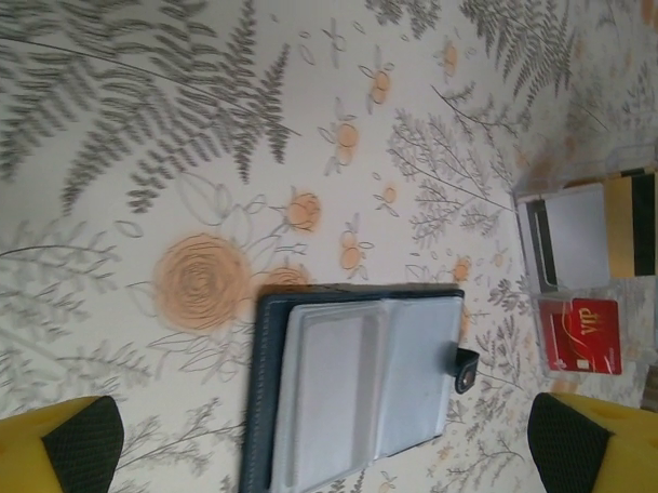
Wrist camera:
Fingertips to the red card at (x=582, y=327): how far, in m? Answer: roughly 0.345 meters
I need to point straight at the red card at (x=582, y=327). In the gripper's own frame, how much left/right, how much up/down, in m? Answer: 0.224 meters right, then 0.134 meters down
